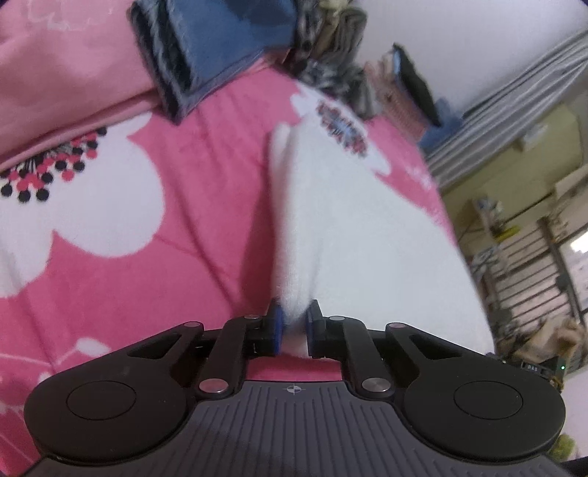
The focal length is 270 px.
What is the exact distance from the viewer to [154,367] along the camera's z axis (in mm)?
63

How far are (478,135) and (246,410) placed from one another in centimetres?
198.8

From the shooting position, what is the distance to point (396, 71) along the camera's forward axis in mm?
646

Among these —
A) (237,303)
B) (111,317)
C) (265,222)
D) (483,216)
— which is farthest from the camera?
(483,216)

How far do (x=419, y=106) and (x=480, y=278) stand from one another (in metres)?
2.474

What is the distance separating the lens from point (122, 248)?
0.146 metres

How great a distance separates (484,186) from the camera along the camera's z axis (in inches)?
69.40

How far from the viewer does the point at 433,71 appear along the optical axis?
1.402 metres

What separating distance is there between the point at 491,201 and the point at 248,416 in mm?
2472

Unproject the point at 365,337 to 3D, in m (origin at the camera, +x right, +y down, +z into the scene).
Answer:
(0.024, 0.032, 0.087)

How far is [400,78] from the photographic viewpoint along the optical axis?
25.62 inches

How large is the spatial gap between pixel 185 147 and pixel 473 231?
8.382 ft

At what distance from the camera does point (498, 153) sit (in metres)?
1.525

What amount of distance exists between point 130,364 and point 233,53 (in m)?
0.319

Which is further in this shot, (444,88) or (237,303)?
(444,88)

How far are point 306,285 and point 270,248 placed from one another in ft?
0.221

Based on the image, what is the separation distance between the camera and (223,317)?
0.172 m

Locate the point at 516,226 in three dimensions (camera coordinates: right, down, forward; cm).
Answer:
(168.3, -11.1, 158.8)

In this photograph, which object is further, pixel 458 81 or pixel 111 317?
pixel 458 81

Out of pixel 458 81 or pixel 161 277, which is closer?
pixel 161 277

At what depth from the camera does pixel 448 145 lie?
1611 millimetres

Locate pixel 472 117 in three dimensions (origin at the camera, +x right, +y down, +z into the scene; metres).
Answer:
(1.247, -0.871, 1.493)

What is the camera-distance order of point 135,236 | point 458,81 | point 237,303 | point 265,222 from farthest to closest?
point 458,81, point 265,222, point 237,303, point 135,236
